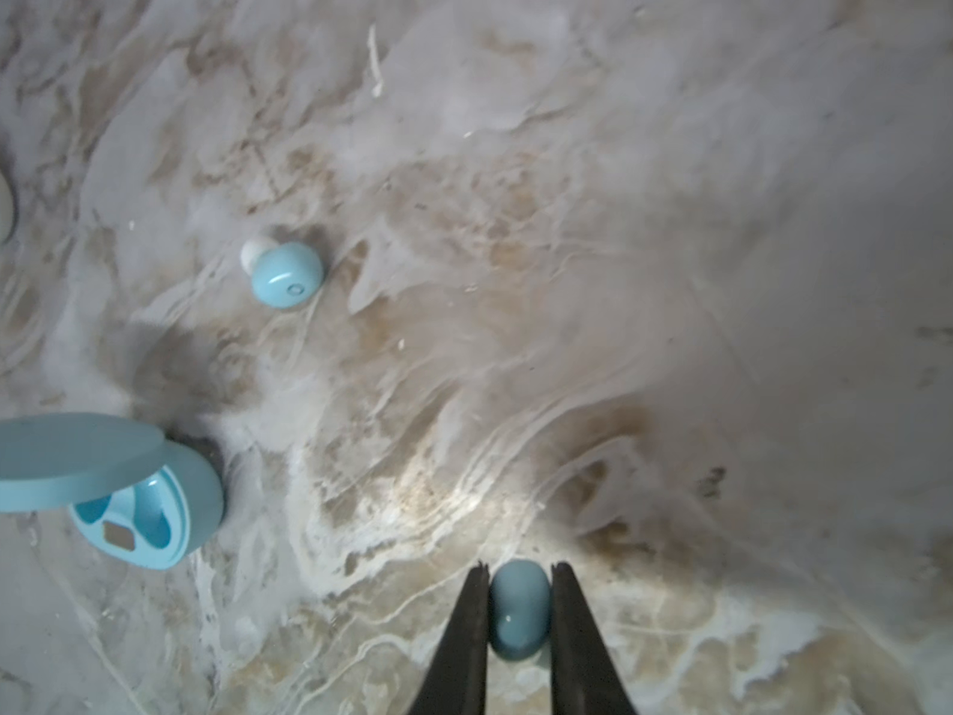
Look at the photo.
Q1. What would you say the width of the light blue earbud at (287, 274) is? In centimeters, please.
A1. 2.0 centimeters wide.

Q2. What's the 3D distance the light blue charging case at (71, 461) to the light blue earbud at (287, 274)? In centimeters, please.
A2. Close to 7.7 centimeters.

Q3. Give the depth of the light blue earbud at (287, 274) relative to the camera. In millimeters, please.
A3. It's roughly 117 millimeters from the lens.

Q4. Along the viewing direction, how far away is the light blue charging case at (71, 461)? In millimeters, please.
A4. I'd say 112 millimeters.

